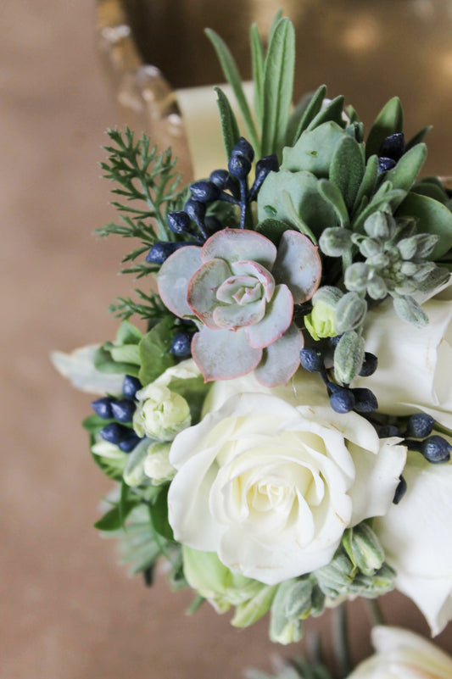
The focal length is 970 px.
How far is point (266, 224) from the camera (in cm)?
27.0
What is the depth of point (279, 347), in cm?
27.2
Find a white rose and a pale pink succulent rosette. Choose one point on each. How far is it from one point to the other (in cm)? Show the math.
White rose: at (276, 481), depth ≈ 27.7 cm
Pale pink succulent rosette: at (242, 300), depth ≈ 26.3 cm
Offset across the image ≈ 5.2 cm
Depth offset = 27.7 - 26.3 = 1.4 cm
Distance = √(offset across the image² + depth offset²) = √(5.2² + 1.4²) = 5.4 cm
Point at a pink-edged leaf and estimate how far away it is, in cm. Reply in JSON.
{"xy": [239, 247], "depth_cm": 26.5}
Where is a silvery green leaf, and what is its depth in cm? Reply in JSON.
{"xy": [348, 169], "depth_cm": 25.7}
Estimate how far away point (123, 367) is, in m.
0.326
